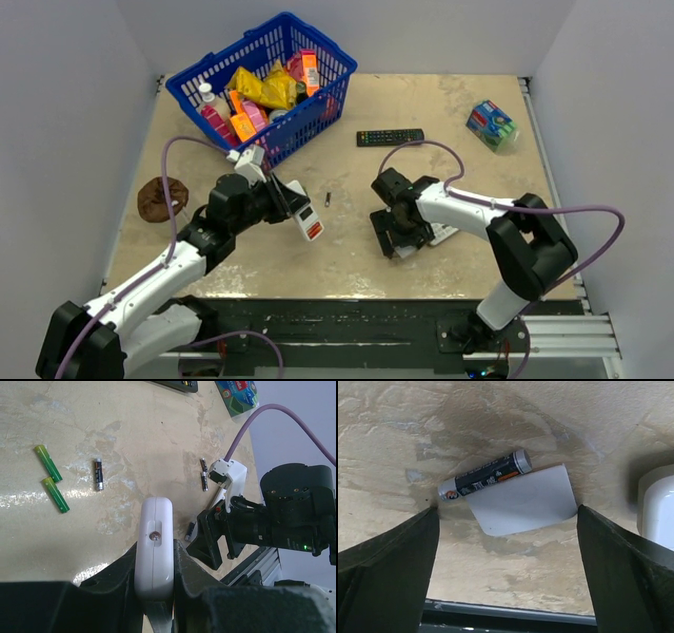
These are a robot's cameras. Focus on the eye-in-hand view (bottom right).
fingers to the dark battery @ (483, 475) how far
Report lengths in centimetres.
3.0 centimetres
